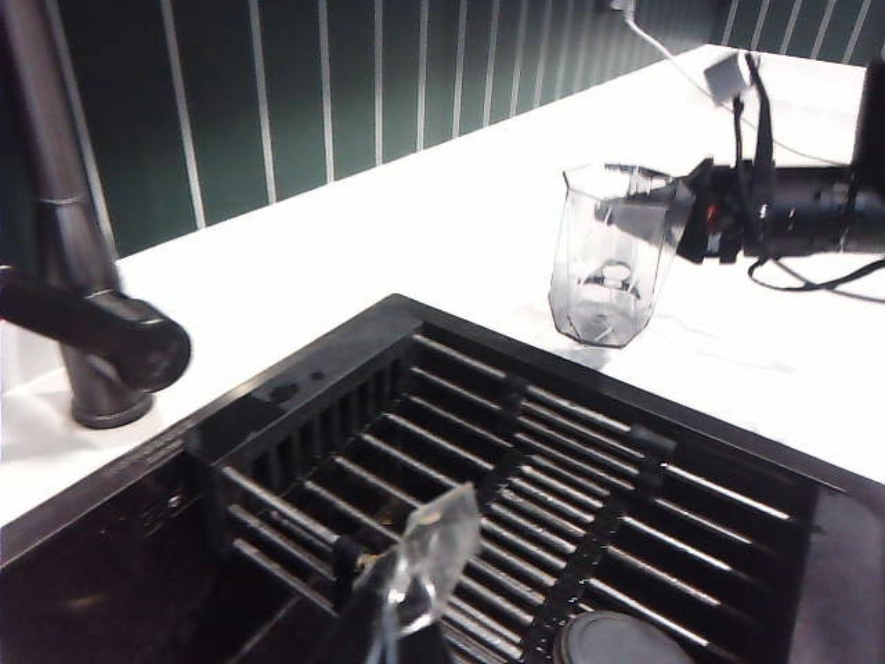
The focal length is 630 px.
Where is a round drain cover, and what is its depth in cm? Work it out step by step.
Location: (600, 637)
Endpoints: (557, 637), (667, 637)
Size in the image = 667 - 557 = 110 px
Physical size: about 6.5 cm
Distance = focal length * physical size / size in the image = 630 * 6.5 / 110 = 37.2 cm
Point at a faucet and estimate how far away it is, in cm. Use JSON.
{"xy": [125, 352], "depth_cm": 31.3}
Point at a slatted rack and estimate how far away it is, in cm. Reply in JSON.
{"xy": [671, 531], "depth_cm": 43.6}
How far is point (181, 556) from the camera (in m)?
0.40
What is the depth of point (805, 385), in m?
0.49
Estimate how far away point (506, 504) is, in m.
0.45
